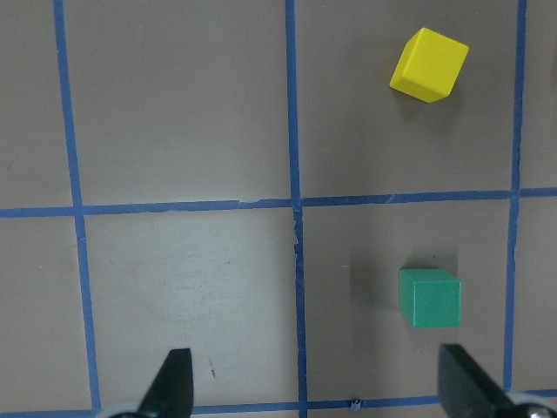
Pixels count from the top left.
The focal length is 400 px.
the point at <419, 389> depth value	47.2 centimeters
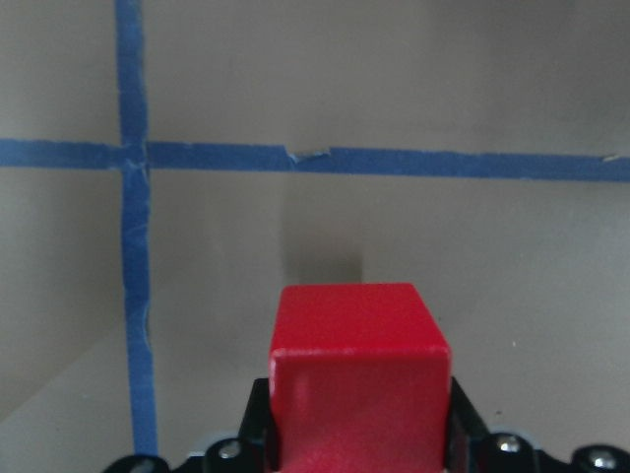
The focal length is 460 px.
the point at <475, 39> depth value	15.9 centimeters
